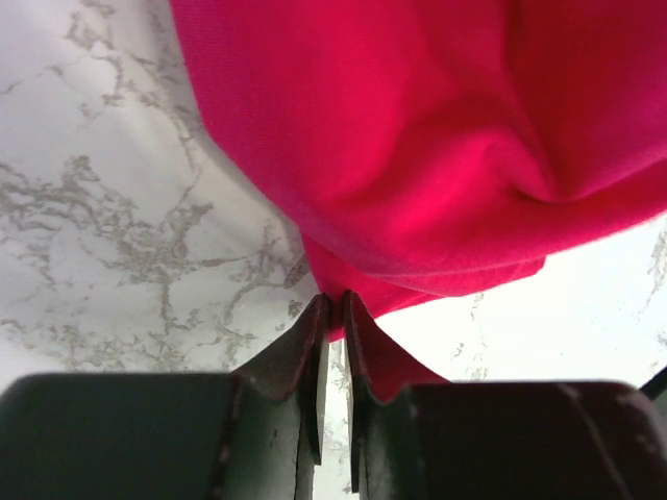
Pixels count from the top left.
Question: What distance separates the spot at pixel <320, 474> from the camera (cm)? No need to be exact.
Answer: Depth: 21 cm.

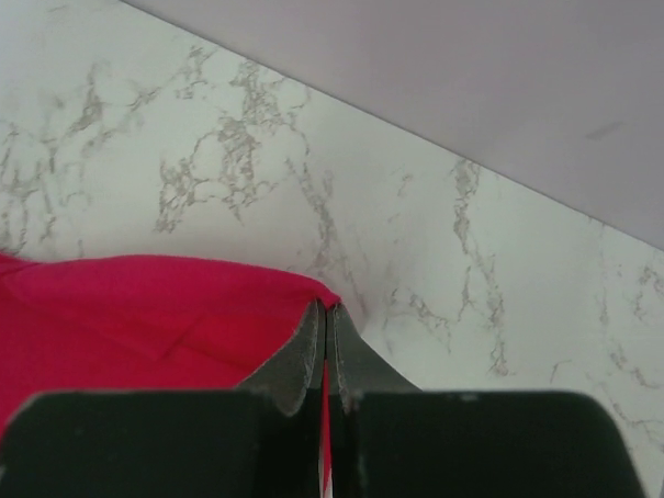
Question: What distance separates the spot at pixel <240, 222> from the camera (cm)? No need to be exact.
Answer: Depth: 28 cm.

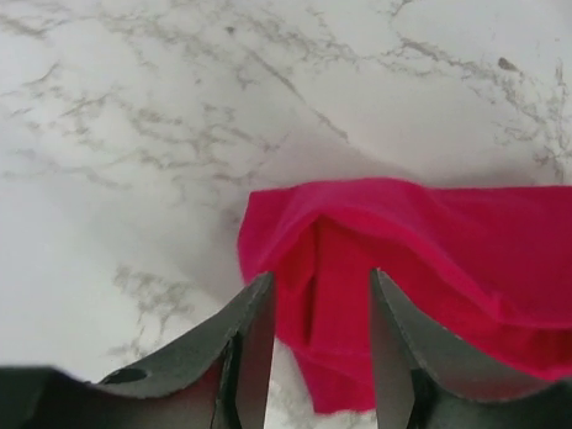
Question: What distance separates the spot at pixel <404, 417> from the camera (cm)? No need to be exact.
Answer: Depth: 8 cm.

